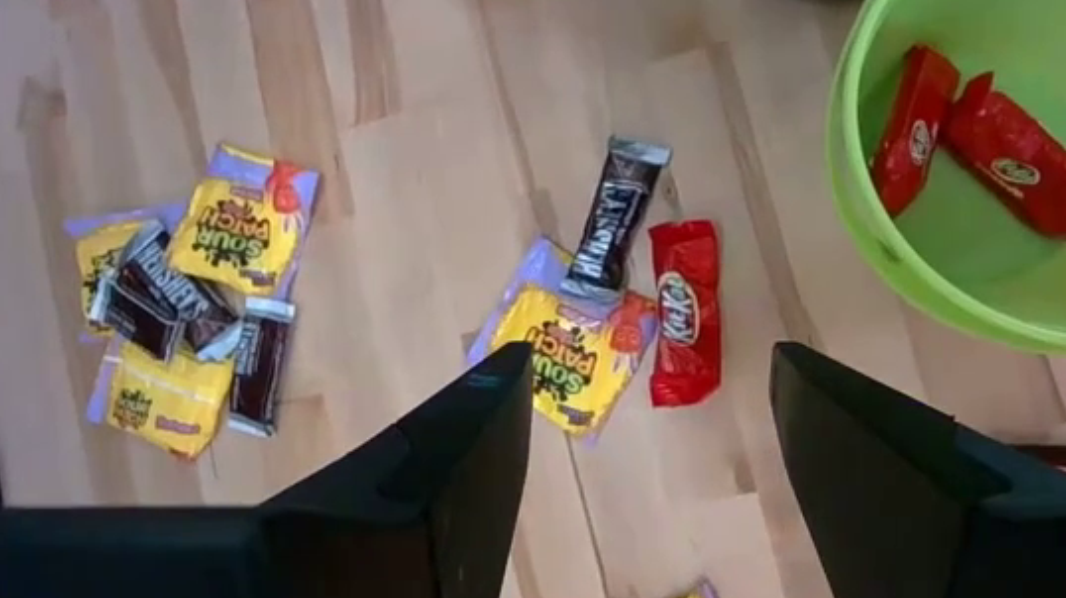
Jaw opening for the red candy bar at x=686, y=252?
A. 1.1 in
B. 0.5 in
A.

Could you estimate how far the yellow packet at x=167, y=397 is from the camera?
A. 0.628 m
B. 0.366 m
B.

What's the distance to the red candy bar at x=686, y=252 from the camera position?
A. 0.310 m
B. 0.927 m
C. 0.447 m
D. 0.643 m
A.

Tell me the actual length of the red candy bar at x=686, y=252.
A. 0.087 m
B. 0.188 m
A.

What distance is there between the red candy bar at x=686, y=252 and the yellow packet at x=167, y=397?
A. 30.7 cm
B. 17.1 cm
A.

